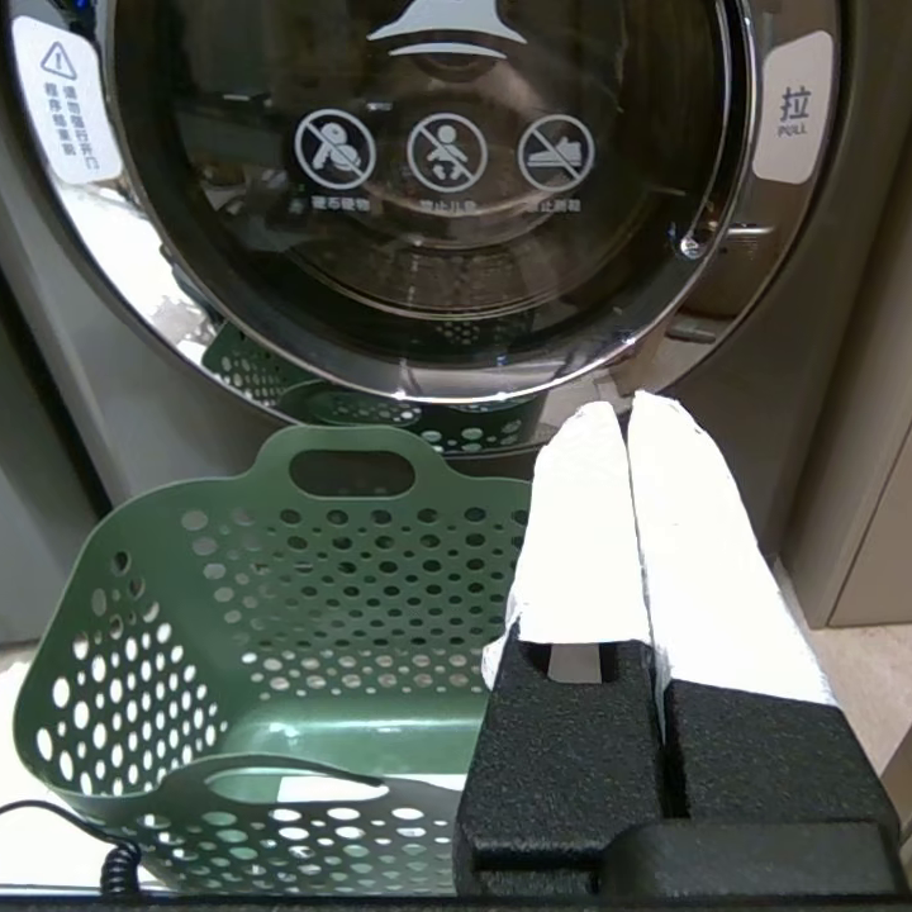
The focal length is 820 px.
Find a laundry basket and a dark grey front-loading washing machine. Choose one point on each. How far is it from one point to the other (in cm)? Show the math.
Laundry basket: pixel (252, 698), depth: about 81.3 cm
Dark grey front-loading washing machine: pixel (449, 217), depth: about 58.6 cm
Offset in the image plane: about 46.9 cm
Depth offset = 81.3 - 58.6 = 22.7 cm
Total distance = sqrt(offset in the image plane^2 + depth offset^2) = sqrt(46.9^2 + 22.7^2) = 52.1 cm
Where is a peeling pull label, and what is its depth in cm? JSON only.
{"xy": [55, 55], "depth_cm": 49.0}
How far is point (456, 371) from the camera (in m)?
0.67
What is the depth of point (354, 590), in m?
0.75
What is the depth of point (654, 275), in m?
0.63
